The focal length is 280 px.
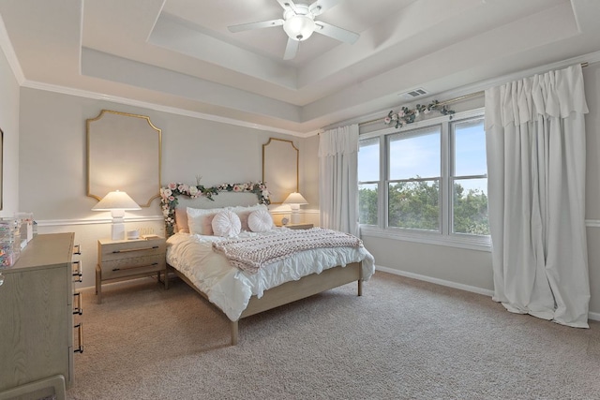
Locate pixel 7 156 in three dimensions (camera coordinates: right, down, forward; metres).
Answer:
(-2.75, -0.41, 2.62)

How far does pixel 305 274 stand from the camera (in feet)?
9.00

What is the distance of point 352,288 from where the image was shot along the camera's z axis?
3.60m

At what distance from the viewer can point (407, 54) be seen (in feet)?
10.5

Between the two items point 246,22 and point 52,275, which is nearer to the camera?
point 52,275

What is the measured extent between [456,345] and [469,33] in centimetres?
295

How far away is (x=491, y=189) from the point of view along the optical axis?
127 inches

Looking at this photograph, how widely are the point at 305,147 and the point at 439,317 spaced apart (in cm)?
392

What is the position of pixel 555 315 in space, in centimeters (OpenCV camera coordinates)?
(244, 110, 266)

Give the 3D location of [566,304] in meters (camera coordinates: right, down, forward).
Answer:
(2.55, 1.00, 2.66)

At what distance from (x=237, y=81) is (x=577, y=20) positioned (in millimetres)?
3467

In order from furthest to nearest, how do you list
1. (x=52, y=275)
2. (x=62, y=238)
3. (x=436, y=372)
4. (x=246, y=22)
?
(x=246, y=22) → (x=62, y=238) → (x=436, y=372) → (x=52, y=275)

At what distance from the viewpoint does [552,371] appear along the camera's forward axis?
1.91 meters

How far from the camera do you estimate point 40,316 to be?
4.99 ft

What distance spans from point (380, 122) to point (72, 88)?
418 cm

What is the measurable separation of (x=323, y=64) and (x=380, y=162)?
1747 millimetres

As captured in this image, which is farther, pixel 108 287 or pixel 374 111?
pixel 374 111

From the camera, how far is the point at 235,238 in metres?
3.41

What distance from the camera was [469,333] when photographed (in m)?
2.43

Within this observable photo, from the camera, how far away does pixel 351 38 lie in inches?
107

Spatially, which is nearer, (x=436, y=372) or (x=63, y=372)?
(x=63, y=372)

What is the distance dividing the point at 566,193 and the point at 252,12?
144 inches

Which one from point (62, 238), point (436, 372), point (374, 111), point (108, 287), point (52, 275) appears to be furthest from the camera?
point (374, 111)
